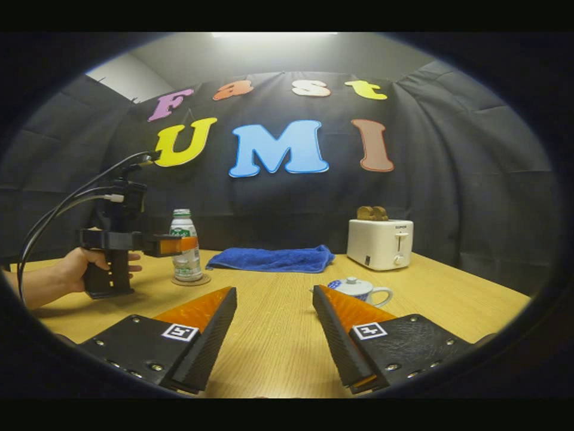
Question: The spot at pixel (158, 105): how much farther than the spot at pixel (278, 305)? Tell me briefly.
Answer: By about 49 centimetres.

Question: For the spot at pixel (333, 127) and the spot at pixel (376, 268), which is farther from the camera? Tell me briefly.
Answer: The spot at pixel (333, 127) is the farther one.

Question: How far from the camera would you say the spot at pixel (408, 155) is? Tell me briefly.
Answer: Roughly 68 centimetres.

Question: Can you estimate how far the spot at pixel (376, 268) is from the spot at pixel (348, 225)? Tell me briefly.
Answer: roughly 25 centimetres

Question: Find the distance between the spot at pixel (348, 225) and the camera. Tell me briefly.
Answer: Its depth is about 68 centimetres.

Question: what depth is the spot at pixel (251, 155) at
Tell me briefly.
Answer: Somewhere near 68 centimetres.

